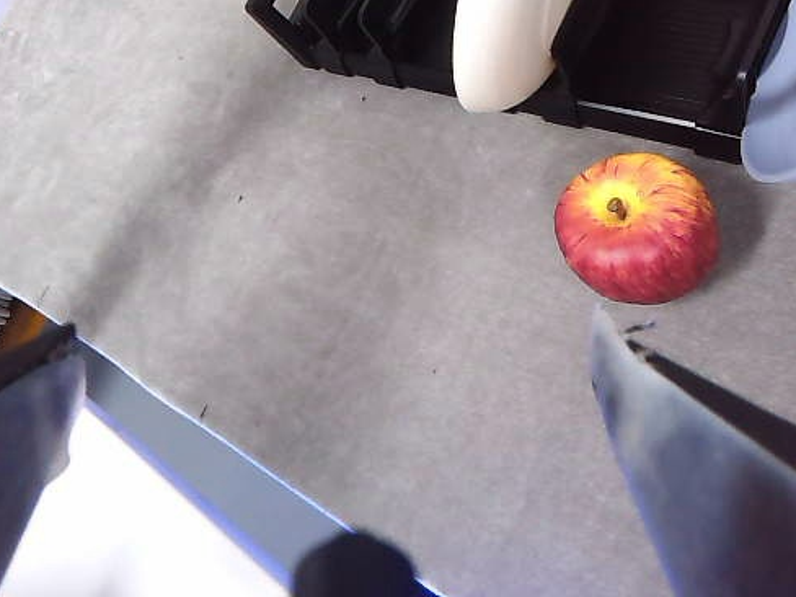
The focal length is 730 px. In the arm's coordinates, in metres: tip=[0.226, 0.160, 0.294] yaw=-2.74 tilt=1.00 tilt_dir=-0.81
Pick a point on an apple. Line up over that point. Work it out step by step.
Apple: at (636, 227)
Going straight down, the gripper lands at: (622, 529)
Error right in the picture: about 0.040 m
Error up in the picture: about 0.118 m
Picture right, in the arm's axes = (cos(yaw), sin(yaw)) = (cos(-2.74), sin(-2.74)) = (-0.920, -0.391)
Picture up, in the arm's axes = (-sin(yaw), cos(yaw)) = (0.391, -0.920)
Move = error right * picture right + error up * picture up = 0.040 * (-0.920, -0.391) + 0.118 * (0.391, -0.920) = (0.009, -0.124) m
New position = tip + move = (0.226, 0.160) + (0.009, -0.124) = (0.235, 0.036) m
Length of the move = sqrt(0.009^2 + (-0.124)^2) = 0.124 m
Already lined up (within 0.02 m)? 0.124 >= 0.02, so no
